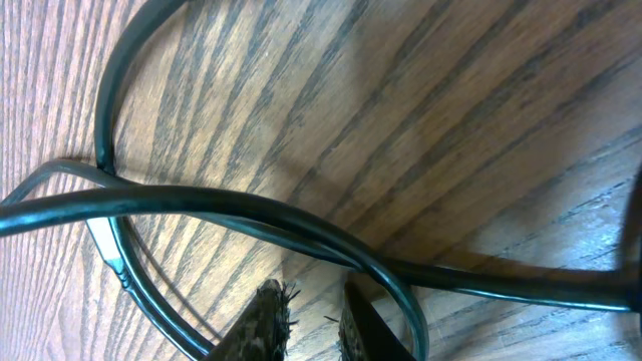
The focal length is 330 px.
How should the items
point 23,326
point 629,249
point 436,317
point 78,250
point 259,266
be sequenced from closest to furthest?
point 629,249 < point 436,317 < point 259,266 < point 78,250 < point 23,326

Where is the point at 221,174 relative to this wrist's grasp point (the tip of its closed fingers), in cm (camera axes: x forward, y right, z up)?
(0.0, -2.8, 3.6)

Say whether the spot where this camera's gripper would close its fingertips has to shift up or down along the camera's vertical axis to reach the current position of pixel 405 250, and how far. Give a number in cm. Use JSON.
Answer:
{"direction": "up", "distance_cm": 1.7}

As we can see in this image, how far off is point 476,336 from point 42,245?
0.206 meters

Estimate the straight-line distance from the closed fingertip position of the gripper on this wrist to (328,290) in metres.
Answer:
0.005

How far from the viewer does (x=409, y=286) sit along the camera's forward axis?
0.275 ft

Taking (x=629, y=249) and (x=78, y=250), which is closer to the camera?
(x=629, y=249)

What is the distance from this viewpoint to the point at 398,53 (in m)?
0.062

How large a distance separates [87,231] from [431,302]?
0.477 ft

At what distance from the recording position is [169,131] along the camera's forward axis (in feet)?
0.315

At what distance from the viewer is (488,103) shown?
60mm

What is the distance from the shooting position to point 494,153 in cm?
6.3

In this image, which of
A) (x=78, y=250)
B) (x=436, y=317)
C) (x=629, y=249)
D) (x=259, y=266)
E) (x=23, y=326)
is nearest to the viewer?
(x=629, y=249)

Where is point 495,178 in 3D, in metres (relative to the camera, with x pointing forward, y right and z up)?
(0.065, 0.036, 0.000)

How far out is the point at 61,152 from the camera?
0.124 meters

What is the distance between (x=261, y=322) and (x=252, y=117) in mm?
48

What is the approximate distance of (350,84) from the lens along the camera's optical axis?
6.9 centimetres

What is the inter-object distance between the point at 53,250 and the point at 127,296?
0.166ft

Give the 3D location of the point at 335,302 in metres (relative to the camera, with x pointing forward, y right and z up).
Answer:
(0.100, 0.005, -0.038)

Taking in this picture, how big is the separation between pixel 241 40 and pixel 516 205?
6.9 cm

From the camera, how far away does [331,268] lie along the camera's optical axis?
0.094m

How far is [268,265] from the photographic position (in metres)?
0.105

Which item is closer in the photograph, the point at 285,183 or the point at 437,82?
the point at 437,82

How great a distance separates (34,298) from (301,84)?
25.4 centimetres

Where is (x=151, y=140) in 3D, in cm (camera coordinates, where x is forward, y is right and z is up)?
(10.1, -5.2, 1.2)

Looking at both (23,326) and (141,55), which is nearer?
(141,55)

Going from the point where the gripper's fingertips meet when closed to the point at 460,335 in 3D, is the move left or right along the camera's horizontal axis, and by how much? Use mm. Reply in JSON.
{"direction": "right", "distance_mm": 38}
